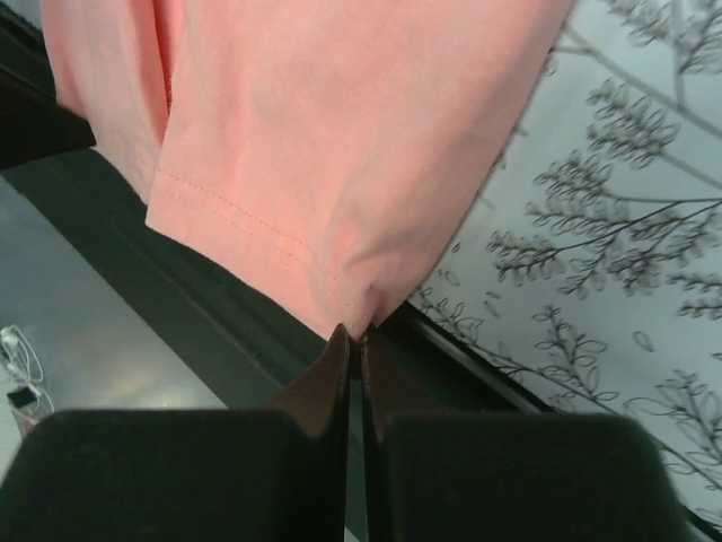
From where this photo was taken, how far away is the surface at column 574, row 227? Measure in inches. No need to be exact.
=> approximately 4 in
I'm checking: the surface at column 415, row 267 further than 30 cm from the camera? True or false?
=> false
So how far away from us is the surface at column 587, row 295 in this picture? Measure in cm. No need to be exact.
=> approximately 11 cm
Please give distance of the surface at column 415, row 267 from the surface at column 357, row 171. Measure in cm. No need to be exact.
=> approximately 3 cm
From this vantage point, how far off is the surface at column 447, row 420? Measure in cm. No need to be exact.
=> approximately 3 cm
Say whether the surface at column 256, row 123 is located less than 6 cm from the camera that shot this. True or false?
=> false
